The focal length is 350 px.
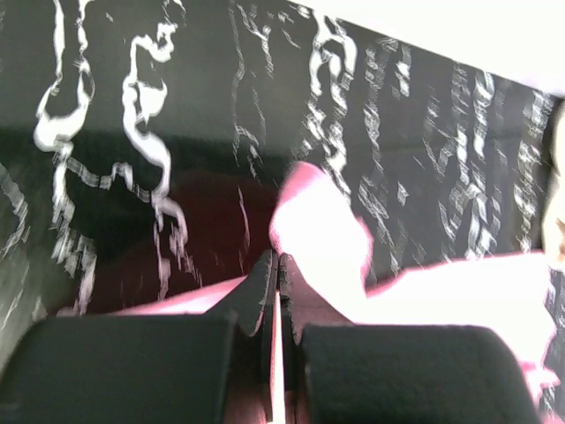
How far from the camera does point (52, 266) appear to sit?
0.565 feet

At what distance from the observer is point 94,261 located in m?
0.182

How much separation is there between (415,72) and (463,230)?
0.571ft

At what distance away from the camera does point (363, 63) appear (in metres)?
0.270

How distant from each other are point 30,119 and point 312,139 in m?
0.168

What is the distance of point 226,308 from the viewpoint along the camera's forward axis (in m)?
0.083

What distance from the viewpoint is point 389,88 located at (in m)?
0.289

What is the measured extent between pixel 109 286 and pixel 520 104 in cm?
47.4

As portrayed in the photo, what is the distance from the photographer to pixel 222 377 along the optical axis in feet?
0.126

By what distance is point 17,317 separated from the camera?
0.166m

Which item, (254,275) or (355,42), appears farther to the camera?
(355,42)

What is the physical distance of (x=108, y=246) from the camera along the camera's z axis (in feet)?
0.608

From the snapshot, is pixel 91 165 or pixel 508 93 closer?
pixel 91 165

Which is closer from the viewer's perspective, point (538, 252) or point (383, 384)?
point (383, 384)

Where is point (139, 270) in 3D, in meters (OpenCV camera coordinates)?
(-0.082, 0.031, 0.195)

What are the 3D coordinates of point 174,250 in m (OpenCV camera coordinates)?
(-0.065, 0.021, 0.205)

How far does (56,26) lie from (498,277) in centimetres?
48.1
